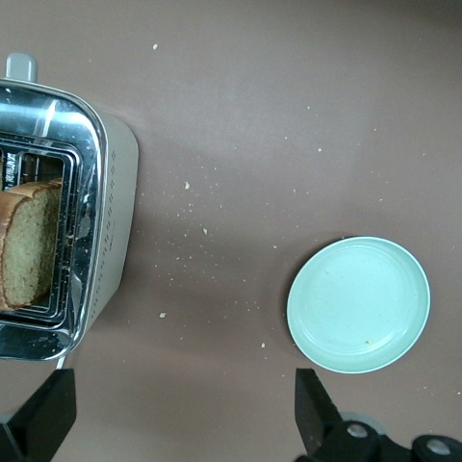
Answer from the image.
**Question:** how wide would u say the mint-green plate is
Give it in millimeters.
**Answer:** 198 mm

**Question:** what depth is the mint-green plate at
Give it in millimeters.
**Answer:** 525 mm

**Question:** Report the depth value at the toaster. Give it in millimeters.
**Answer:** 306 mm

